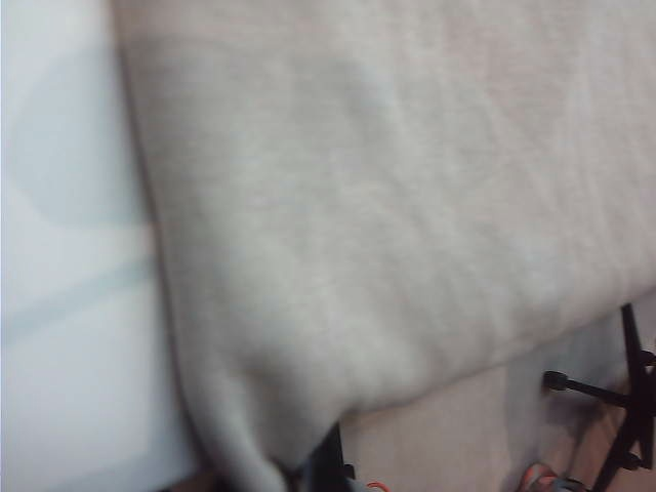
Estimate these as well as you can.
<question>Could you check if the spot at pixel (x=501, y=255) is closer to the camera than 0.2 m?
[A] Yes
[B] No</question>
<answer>[A] Yes</answer>
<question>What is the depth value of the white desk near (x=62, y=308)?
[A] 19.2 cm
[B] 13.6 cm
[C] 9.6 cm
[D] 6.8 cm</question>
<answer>[D] 6.8 cm</answer>
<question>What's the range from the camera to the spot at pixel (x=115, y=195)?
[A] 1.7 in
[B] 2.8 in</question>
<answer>[B] 2.8 in</answer>
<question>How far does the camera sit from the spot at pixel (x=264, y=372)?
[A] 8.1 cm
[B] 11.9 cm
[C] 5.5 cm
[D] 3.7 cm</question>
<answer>[A] 8.1 cm</answer>
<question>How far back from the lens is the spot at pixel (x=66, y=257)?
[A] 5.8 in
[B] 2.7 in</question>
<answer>[B] 2.7 in</answer>
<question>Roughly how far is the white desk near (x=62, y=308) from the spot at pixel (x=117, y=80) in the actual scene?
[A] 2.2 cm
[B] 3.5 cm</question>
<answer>[B] 3.5 cm</answer>
